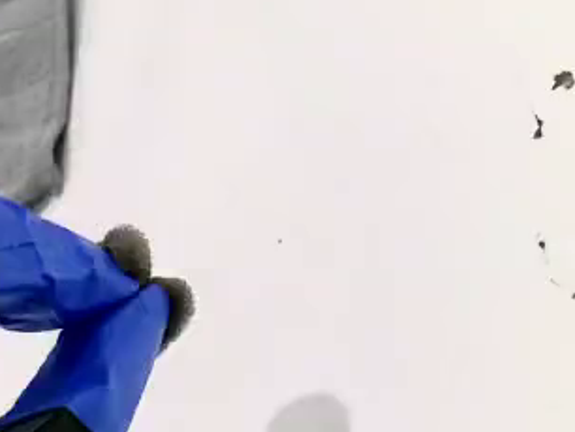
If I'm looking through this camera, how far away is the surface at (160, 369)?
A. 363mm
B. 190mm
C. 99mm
B. 190mm
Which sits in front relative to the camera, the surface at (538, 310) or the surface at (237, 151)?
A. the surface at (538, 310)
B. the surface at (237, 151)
A. the surface at (538, 310)
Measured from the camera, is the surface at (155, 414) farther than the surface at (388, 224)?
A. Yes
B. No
A. Yes
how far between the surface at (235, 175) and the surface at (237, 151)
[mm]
7mm
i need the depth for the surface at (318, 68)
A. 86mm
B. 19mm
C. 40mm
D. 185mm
D. 185mm
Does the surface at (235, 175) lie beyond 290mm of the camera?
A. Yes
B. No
B. No
